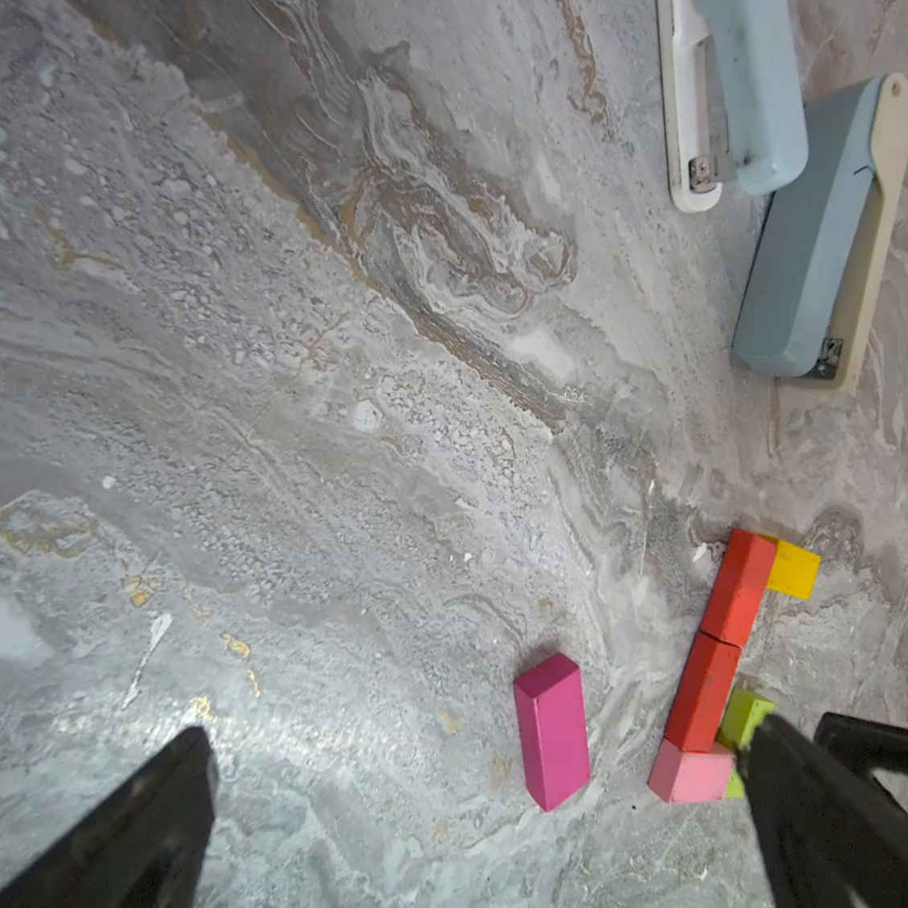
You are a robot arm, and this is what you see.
What's the magenta block at <552, 718>'s width? Round it.
3 cm.

Along whichever side is longest, how long is the magenta block at <552, 718>? Round it.
6 cm.

Please give distance of the stapler at <831, 164> from the red block at <714, 657>. Round it.
25 cm.

hey which is further back, the magenta block at <552, 718> or the yellow block at <794, 573>
The yellow block.

Find the distance between the yellow block at <794, 573> and the magenta block at <552, 718>. Round it.
19 cm.

